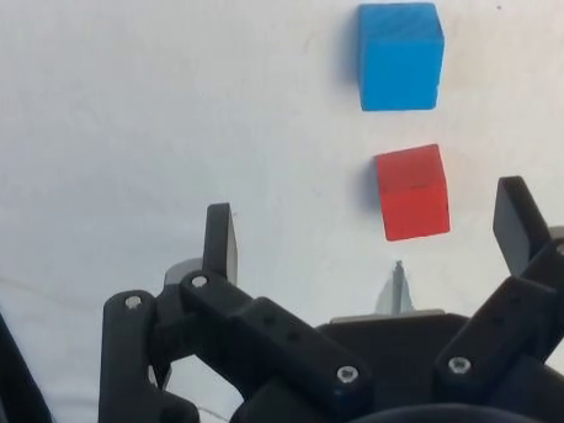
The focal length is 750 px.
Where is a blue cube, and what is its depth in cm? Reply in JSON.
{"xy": [400, 56], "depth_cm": 46.9}
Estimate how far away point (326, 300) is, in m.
0.705
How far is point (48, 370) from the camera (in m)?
0.796
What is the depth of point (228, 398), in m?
0.822
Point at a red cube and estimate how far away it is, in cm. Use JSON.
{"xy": [413, 193], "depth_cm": 54.8}
